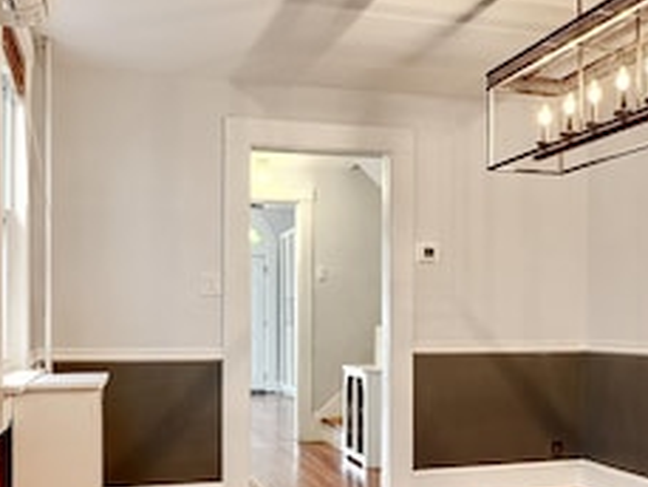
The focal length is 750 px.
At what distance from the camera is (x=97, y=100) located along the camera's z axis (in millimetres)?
4248

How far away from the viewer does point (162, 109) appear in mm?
4335

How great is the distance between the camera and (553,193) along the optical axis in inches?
189

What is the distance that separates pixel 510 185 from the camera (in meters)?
4.73

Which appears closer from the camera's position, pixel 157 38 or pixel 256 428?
pixel 157 38

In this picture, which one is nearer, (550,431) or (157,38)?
(157,38)

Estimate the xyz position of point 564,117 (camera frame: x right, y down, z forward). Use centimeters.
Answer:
(90, -45, 281)

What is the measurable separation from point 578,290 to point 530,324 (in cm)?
40

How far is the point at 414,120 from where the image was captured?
4.69 metres

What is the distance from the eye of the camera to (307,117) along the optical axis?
14.9ft

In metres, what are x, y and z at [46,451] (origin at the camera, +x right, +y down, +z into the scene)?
(-1.01, 0.77, 2.70)

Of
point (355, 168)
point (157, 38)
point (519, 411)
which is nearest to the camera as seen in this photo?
point (157, 38)

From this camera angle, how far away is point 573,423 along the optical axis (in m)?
4.68

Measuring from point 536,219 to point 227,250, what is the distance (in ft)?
6.45

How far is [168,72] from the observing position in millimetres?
4297

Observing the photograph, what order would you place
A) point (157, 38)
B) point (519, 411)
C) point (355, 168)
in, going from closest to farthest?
point (157, 38) → point (519, 411) → point (355, 168)

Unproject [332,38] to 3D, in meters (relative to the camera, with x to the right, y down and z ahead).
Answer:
(0.05, -0.99, 3.79)

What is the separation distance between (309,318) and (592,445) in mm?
2951

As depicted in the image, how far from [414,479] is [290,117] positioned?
7.50ft

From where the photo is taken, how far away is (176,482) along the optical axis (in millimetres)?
4101

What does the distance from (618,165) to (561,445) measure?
178 cm

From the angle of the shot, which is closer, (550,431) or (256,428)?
(550,431)

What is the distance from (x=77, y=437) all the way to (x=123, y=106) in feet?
7.03
